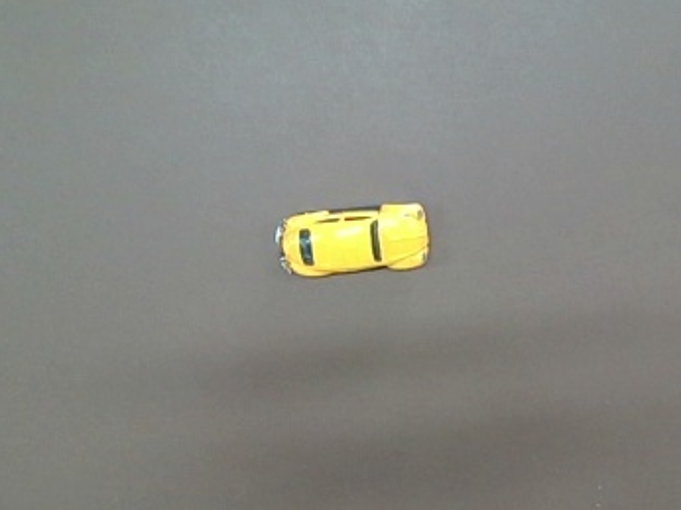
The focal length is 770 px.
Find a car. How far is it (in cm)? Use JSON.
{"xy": [351, 239], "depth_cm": 54.3}
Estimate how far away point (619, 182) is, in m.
0.57
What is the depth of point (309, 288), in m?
0.58
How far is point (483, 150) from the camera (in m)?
0.56
